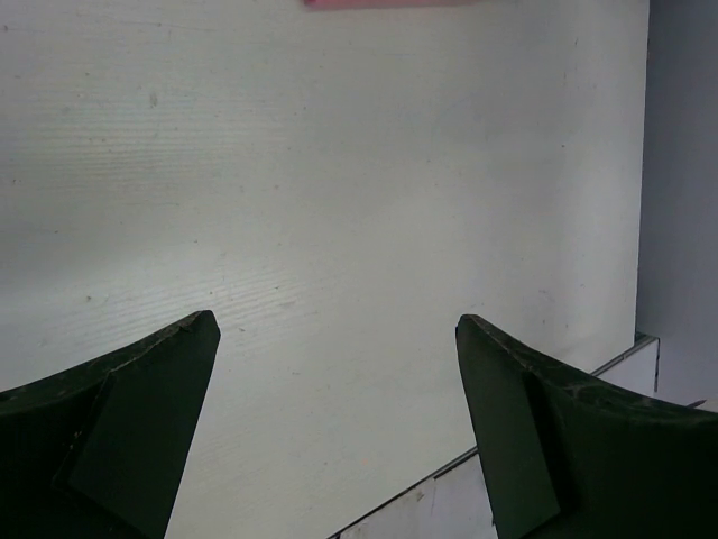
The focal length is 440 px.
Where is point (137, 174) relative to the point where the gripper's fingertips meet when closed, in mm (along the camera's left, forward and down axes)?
(117, 101, -73)

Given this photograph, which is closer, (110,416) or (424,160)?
(110,416)

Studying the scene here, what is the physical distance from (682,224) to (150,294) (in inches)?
27.31

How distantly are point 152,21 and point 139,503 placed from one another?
24.9 cm

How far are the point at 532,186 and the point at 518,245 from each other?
6.3cm

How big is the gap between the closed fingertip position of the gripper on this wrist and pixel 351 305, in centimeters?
20.0

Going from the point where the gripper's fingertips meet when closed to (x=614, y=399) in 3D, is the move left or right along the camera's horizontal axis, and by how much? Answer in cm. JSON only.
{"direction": "right", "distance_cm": 5.2}

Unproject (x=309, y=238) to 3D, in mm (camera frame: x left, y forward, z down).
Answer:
(30, 319, -25)

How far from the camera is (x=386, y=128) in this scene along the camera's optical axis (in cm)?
34.5

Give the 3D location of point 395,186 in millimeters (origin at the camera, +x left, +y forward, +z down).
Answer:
(-36, 357, -70)

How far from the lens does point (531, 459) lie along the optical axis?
0.291 feet

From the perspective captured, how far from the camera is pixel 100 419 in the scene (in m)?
0.083

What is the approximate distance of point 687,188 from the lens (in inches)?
23.70

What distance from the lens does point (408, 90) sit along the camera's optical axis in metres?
0.352

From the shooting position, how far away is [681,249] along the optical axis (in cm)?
62.7

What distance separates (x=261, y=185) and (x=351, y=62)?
115mm

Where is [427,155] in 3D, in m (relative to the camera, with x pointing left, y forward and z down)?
(-0.066, 0.372, -0.100)

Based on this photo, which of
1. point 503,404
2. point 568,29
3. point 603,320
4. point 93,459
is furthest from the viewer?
point 603,320

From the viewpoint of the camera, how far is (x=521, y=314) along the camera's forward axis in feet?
1.575

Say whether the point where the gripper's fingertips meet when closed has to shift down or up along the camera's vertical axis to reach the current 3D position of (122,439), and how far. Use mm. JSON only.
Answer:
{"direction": "down", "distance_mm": 18}

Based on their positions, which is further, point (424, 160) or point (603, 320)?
point (603, 320)

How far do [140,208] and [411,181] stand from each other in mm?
209

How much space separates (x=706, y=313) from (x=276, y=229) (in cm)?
65.2

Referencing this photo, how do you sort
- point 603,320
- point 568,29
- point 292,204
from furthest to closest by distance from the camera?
point 603,320, point 568,29, point 292,204

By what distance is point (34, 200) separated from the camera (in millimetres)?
225

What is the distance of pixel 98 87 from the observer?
0.234 metres

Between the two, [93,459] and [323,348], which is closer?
[93,459]
